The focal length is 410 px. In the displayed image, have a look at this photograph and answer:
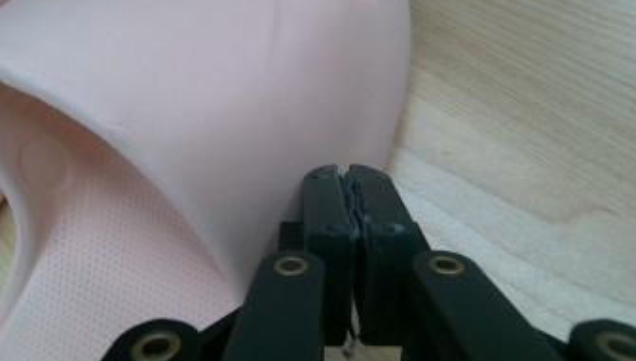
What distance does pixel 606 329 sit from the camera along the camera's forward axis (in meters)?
0.060

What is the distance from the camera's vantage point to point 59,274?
0.132 metres

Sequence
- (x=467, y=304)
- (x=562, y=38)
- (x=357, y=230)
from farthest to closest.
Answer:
(x=562, y=38), (x=357, y=230), (x=467, y=304)

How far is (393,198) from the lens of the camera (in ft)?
0.291

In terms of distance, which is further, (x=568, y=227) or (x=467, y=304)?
(x=568, y=227)

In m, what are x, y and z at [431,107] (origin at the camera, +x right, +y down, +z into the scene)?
(0.040, -0.026, 0.147)

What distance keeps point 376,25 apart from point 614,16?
0.086m

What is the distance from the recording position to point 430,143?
0.143m

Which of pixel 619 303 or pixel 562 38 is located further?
pixel 562 38

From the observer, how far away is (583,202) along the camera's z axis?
12.8 cm

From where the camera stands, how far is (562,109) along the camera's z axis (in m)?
0.138

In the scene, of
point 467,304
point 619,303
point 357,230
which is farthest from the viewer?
point 619,303

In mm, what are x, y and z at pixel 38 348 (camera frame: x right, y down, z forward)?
(-87, 52, 126)

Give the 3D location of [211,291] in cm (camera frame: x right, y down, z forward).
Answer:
(-3.3, 3.4, 12.7)

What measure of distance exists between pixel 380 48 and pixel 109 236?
0.108 metres

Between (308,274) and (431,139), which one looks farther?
(431,139)

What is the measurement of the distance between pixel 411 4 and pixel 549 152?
0.076m

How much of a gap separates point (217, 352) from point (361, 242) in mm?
34

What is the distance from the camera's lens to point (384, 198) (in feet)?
0.290

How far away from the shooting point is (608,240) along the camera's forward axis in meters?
0.123

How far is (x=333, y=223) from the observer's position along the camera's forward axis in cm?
8.0

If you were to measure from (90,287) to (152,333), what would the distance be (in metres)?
0.088

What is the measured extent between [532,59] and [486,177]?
47mm
